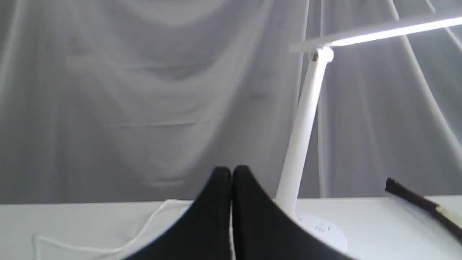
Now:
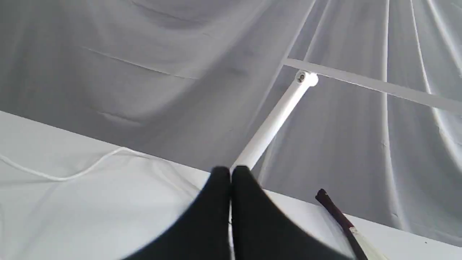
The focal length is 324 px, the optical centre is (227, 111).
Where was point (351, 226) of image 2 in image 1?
[436, 206]
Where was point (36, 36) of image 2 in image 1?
[66, 130]
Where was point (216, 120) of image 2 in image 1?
[255, 150]
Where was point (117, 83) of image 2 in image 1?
[151, 148]
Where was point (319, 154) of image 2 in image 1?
[372, 149]
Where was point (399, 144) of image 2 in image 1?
[453, 110]
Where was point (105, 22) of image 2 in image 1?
[123, 95]
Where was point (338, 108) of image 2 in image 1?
[373, 96]
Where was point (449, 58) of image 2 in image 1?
out of view
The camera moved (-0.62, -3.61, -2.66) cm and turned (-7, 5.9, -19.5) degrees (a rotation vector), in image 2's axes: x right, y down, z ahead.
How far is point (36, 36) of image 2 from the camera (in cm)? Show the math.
In image 1: (66, 130)
Lens distortion: small
Corrected for the turn = (66, 130) rotated by (7, -5.9, 19.5) degrees = (31, 26)
Parallax in y = 26 - 36 = -10 px
Pixels from centre = 26 - 111 = -85 px
Depth = (focal length * move down - pixels from centre * move ahead) / parallax = (324 * (-3.61) - (-85) * (-2.66)) / (-10) = (-1169.64 - 226.1) / (-10) = -1395.74 / (-10) = 139.6 cm
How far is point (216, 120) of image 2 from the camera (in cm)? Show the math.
In image 1: (255, 150)
Lens distortion: small
Corrected for the turn = (255, 150) rotated by (7, -5.9, 19.5) degrees = (214, 112)
Parallax in y = 112 - 120 = -8 px, too small to triangulate
Depth ≈ 147.3 cm
